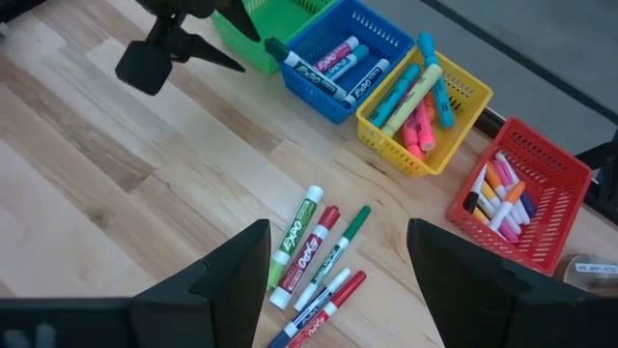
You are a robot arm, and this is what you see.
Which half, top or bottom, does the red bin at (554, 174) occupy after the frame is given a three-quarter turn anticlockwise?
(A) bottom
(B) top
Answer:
A
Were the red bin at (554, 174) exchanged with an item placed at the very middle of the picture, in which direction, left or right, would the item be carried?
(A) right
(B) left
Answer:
A
